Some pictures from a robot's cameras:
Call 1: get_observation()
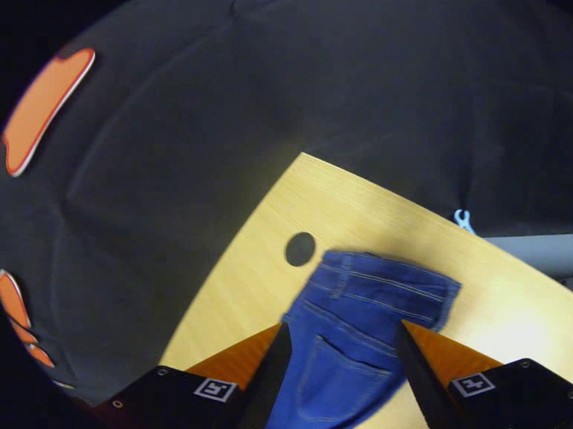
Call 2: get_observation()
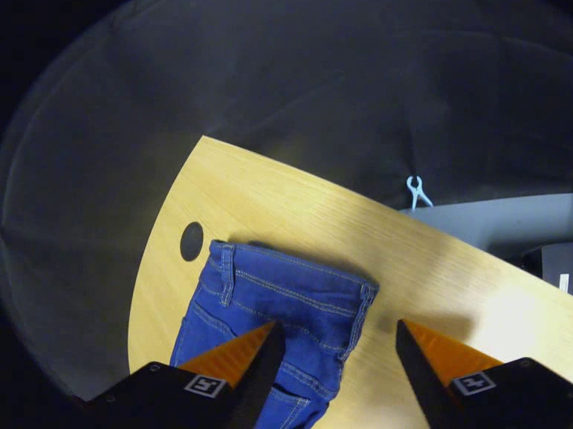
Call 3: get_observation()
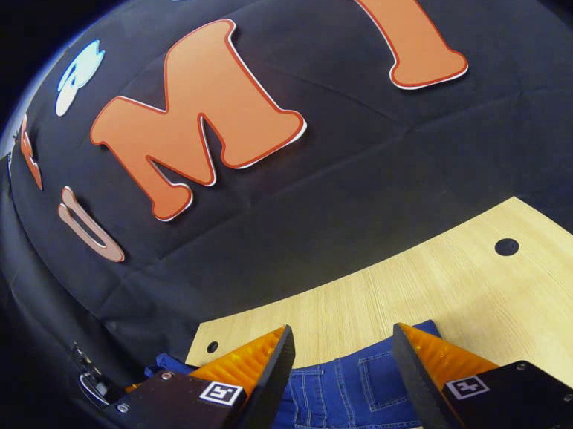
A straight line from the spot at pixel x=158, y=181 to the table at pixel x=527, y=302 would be 66.1 centimetres long.
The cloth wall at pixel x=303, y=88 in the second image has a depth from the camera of 32.7 centimetres.
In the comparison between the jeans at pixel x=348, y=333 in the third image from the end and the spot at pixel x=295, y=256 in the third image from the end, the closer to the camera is the jeans at pixel x=348, y=333 in the third image from the end.
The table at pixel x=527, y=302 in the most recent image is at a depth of 19.2 centimetres.
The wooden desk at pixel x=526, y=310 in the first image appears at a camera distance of 11.6 centimetres.
